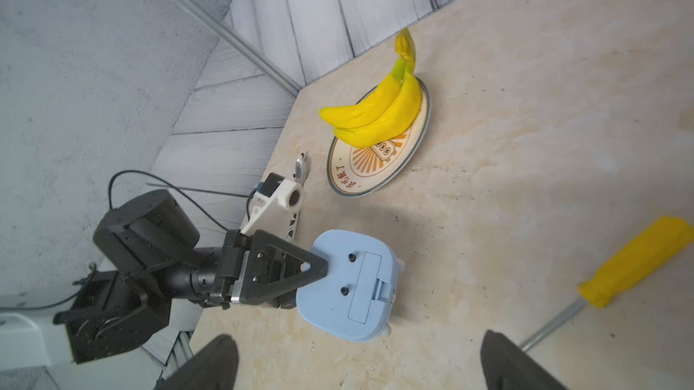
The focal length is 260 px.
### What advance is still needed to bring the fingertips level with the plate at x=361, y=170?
Approx. 304 mm.

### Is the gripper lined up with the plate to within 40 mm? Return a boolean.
false

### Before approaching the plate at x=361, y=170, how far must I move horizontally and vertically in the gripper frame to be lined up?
Left: 2 mm / down: 62 mm.

